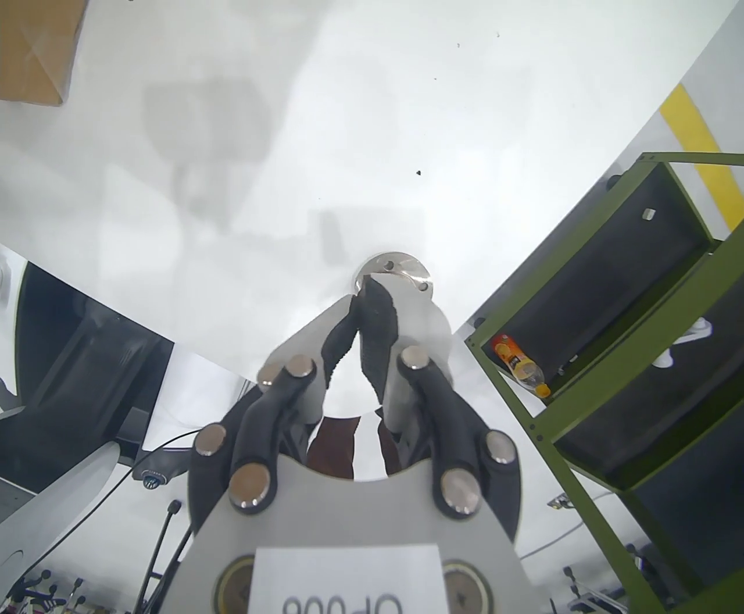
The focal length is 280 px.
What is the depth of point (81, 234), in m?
0.189
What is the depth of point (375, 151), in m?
0.169
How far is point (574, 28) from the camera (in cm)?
13.9
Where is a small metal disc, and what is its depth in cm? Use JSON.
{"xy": [407, 267], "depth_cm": 19.3}
